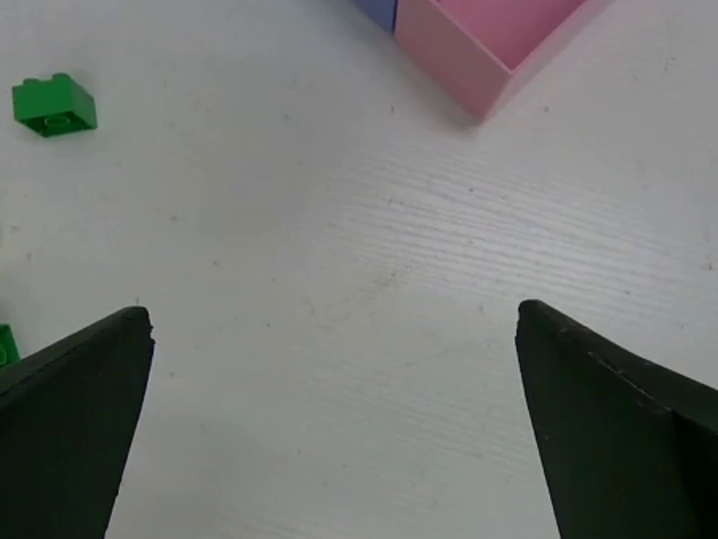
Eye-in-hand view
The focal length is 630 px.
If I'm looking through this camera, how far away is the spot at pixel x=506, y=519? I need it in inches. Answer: 13.1
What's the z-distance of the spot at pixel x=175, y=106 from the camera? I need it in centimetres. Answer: 35.6
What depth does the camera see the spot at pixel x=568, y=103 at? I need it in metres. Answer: 0.356
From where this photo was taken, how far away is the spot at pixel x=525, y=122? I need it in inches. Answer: 14.0
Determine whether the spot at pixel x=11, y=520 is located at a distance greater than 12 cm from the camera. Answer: No.
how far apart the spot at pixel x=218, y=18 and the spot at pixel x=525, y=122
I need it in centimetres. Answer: 18.8
